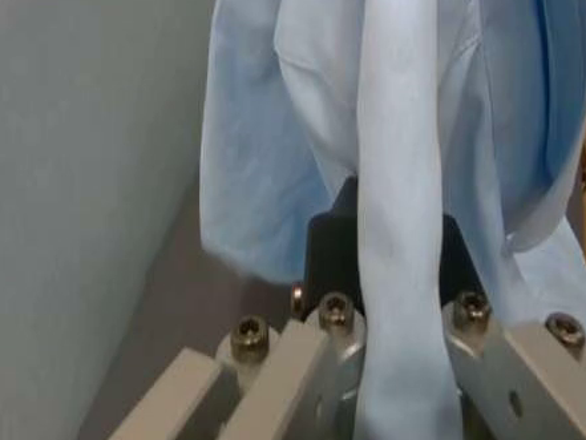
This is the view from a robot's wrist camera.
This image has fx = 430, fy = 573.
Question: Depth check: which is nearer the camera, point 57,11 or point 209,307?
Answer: Should be point 57,11.

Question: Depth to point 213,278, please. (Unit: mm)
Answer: Roughly 690 mm from the viewpoint.

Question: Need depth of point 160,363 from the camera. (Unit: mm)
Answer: Estimated at 650 mm.

